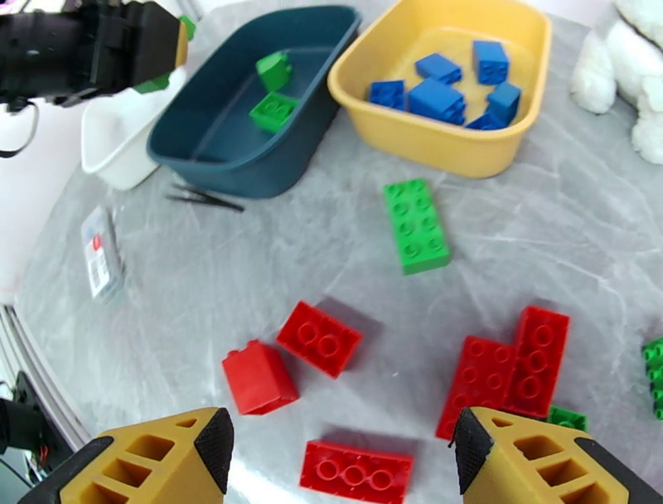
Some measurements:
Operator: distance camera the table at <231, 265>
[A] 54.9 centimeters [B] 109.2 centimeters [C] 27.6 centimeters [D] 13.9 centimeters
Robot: C
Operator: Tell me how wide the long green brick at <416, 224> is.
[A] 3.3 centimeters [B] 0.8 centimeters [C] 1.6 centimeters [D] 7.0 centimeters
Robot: A
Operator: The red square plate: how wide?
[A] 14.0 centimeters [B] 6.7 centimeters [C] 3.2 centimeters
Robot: C
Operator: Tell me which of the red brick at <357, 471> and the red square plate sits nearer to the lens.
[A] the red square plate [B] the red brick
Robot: B
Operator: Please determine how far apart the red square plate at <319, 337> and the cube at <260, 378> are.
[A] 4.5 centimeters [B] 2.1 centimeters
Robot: A
